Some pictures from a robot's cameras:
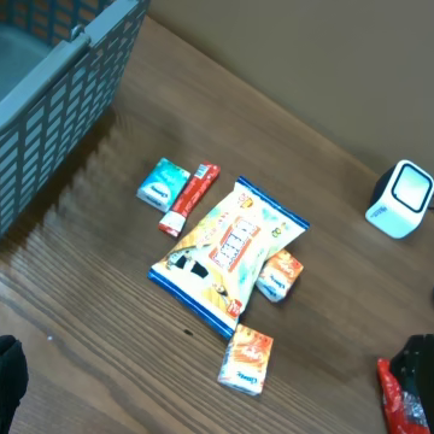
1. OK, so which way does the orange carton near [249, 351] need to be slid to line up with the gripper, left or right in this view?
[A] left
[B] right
A
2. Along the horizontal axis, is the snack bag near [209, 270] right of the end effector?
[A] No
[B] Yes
A
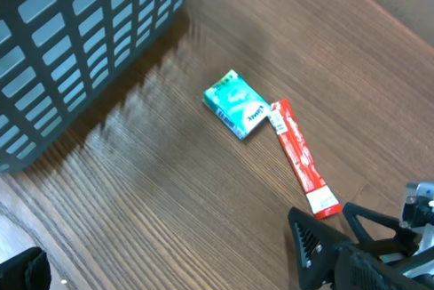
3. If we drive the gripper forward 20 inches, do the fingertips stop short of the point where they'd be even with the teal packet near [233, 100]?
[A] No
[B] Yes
A
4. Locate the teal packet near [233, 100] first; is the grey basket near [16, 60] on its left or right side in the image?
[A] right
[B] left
B
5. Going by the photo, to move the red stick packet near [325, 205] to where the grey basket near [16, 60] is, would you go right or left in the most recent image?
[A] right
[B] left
B
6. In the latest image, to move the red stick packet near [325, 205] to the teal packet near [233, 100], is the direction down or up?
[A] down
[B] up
B
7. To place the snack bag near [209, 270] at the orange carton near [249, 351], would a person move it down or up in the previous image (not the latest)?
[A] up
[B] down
B
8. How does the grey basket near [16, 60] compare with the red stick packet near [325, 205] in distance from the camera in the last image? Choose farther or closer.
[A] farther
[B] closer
B
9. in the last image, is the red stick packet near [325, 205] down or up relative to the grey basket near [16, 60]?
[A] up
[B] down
B
